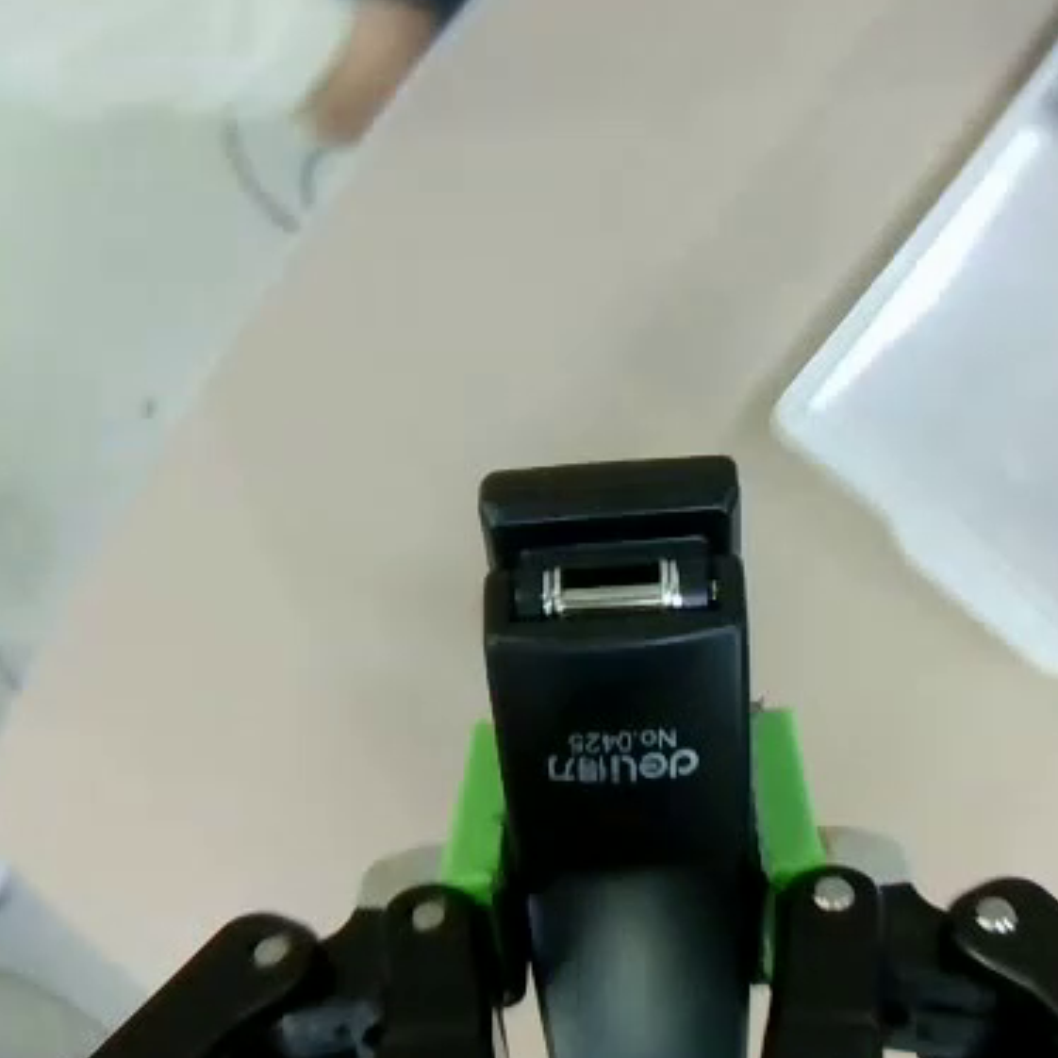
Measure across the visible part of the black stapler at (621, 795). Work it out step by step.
Real size ≈ 2.7 cm
Opposite edges: (506, 803), (754, 786)
Apparent size = √((754 - 506)² + (803 - 786)²) = 249 px
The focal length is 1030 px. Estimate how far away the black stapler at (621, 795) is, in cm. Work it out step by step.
Distance = focal length · real size / apparent size = 1030 · 2.7 / 249 = 11.2 cm
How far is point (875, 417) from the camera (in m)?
0.42
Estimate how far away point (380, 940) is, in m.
0.10
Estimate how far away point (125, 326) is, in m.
1.42
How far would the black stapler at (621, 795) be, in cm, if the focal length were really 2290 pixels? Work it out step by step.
Distance = focal length · real size / apparent size = 2290 · 2.7 / 249 = 24.8 cm
